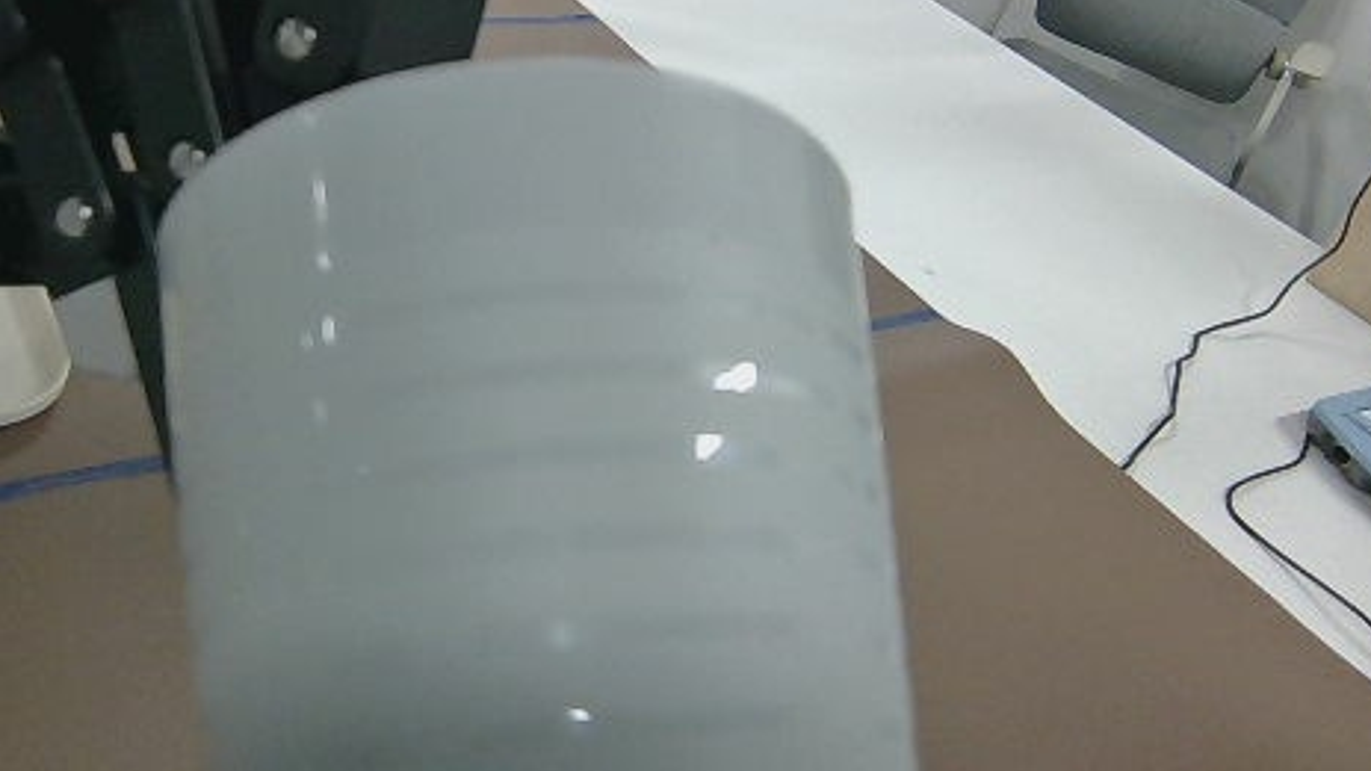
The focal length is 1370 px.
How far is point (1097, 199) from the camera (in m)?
1.29
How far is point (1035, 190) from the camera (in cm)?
127.7
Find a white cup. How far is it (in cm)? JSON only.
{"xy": [539, 556], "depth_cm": 11.3}
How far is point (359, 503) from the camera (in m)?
0.12
